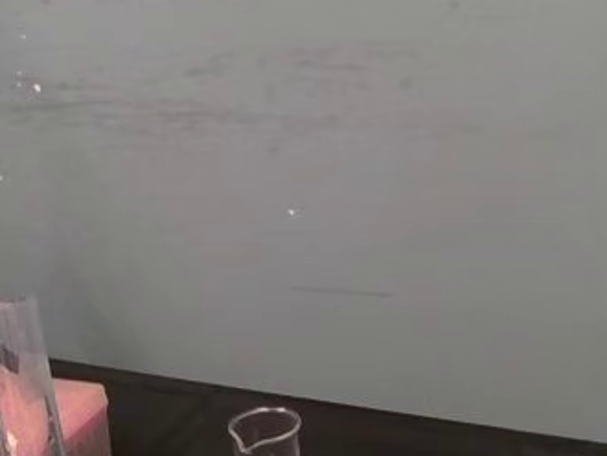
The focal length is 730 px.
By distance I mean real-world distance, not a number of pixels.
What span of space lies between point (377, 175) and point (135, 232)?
31.8cm

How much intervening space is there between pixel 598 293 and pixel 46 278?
0.681 m

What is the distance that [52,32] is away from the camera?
0.848 meters

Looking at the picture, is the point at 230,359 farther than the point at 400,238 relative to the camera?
Yes

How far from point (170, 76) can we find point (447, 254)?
14.09 inches

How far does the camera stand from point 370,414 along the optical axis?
18.98 inches

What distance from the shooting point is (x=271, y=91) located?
76.6 cm

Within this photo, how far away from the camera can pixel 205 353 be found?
2.944 ft

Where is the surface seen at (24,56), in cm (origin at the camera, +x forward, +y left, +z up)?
(87.2, 32.8, 20.2)

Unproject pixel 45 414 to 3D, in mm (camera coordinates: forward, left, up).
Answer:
(206, 73, -53)

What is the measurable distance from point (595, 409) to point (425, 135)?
12.89 inches

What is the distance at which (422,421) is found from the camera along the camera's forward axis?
1.542 ft

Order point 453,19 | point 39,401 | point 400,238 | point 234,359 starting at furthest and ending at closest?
point 234,359 → point 400,238 → point 453,19 → point 39,401

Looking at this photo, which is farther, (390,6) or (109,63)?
(109,63)

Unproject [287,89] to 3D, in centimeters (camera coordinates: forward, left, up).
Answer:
(75.8, 1.6, 14.3)

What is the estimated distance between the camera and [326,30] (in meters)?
0.725

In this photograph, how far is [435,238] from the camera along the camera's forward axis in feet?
2.422

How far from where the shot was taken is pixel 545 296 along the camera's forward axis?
0.710 metres

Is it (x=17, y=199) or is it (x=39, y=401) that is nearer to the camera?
(x=39, y=401)

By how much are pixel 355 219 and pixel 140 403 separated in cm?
33.1

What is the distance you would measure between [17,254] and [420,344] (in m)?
0.547

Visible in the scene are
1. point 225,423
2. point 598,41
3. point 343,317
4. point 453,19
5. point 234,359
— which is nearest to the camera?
point 225,423

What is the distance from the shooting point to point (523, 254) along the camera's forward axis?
70.7cm
